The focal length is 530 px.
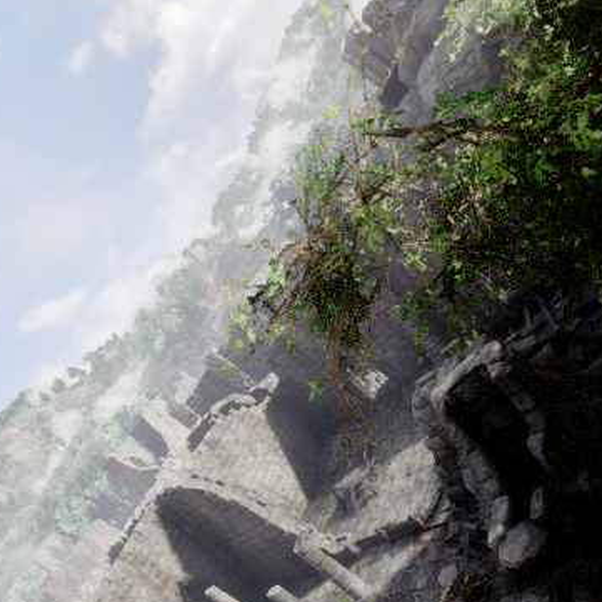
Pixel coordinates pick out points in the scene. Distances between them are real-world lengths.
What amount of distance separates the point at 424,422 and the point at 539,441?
26.9 ft

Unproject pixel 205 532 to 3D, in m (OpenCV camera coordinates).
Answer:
(-4.28, 10.60, 22.62)

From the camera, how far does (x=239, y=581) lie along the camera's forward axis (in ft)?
74.6

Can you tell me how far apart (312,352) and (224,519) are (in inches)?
384

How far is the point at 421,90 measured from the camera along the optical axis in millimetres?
29567

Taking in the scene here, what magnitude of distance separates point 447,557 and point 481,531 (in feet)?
4.81

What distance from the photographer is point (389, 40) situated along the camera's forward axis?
156ft

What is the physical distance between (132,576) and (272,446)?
10342 millimetres

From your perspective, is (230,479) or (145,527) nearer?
(145,527)

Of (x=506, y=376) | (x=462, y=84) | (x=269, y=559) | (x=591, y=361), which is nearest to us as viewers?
(x=506, y=376)

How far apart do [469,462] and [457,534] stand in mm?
9091

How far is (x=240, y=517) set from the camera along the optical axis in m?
20.5

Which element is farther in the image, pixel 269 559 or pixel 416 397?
pixel 269 559

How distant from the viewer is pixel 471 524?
14.3 m

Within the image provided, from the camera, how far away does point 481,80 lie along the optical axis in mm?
27062

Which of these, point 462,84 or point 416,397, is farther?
point 462,84

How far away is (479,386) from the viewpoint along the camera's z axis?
23.1 feet

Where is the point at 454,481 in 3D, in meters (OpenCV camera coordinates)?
(4.16, 5.07, 14.95)

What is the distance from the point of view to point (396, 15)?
3123 centimetres

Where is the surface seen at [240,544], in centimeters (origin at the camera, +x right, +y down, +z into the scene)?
(-256, 1064, 2174)

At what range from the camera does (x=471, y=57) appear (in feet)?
87.9

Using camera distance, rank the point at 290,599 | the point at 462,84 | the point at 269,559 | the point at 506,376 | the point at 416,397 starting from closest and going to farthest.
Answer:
the point at 506,376 → the point at 416,397 → the point at 290,599 → the point at 269,559 → the point at 462,84

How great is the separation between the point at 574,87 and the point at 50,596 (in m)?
71.9
